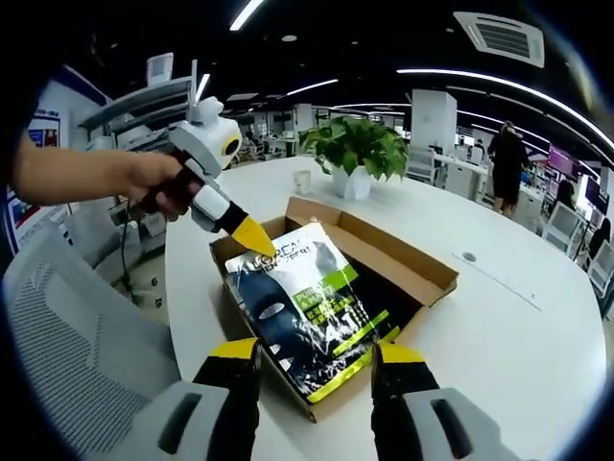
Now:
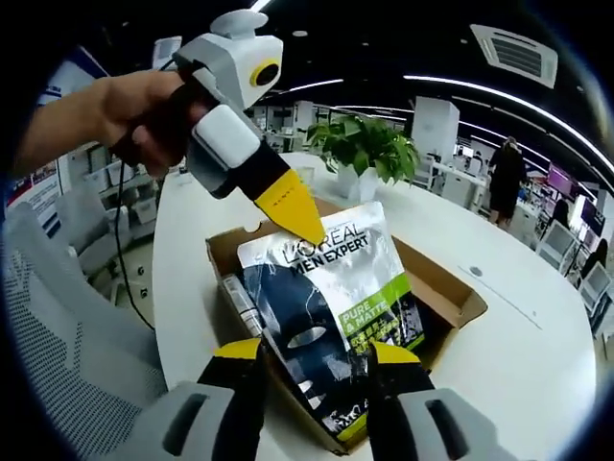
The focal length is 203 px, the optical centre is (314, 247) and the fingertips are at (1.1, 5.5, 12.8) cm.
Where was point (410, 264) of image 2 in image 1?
[393, 252]
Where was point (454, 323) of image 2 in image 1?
[425, 302]
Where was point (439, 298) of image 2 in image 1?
[424, 283]
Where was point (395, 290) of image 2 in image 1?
[344, 278]
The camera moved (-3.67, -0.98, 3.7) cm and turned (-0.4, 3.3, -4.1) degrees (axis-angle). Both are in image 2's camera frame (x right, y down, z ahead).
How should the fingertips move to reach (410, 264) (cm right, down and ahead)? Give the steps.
In image 1: (393, 252)
Lens distortion: too large to triangulate
Estimated depth: about 34.1 cm
Right of the camera: about 17.4 cm
Down from the camera: about 3.1 cm
Offset = (right, down, depth) - fingertips = (17.4, 3.1, 34.1) - (1.1, 5.5, 12.8) = (16.3, -2.4, 21.3) cm
Between the fingers? no
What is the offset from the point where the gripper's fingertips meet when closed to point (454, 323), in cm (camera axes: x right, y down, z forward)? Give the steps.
In image 1: (425, 302)
Lens distortion: too large to triangulate
Estimated depth: about 16.1 cm
Right of the camera: about 14.2 cm
Down from the camera: about 7.7 cm
Offset = (right, down, depth) - fingertips = (14.2, 7.7, 16.1) - (1.1, 5.5, 12.8) = (13.1, 2.2, 3.3) cm
Between the fingers? no
